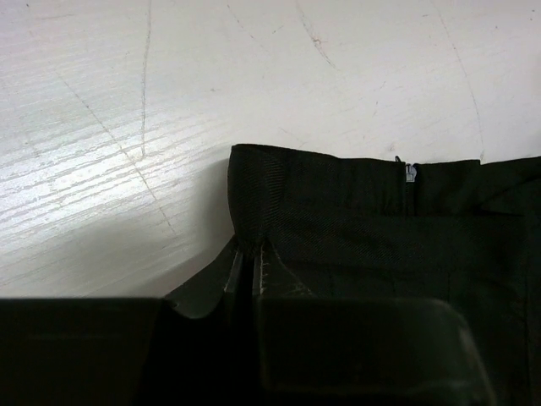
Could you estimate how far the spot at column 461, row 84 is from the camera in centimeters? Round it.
The depth is 25 cm.
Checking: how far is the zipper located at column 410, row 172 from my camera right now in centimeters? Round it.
Looks like 22 cm.
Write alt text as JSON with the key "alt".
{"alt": "Black cloth with a zipper on a scuffed white surface, with a dark gripper in the foreground"}
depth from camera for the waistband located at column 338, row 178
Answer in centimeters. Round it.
I'd estimate 19 cm.
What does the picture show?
Dark gripper fingers are at the edge of a piece of black fabric with a small zipper, lying on a scratched white surface.
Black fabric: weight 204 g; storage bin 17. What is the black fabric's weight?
204 g
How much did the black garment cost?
The photo can't show what it cost.
